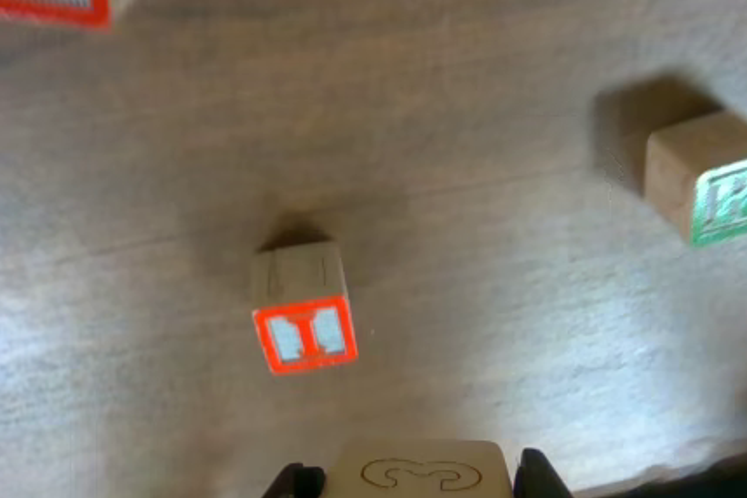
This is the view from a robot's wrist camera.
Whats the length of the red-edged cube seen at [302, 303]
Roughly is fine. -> 4 centimetres.
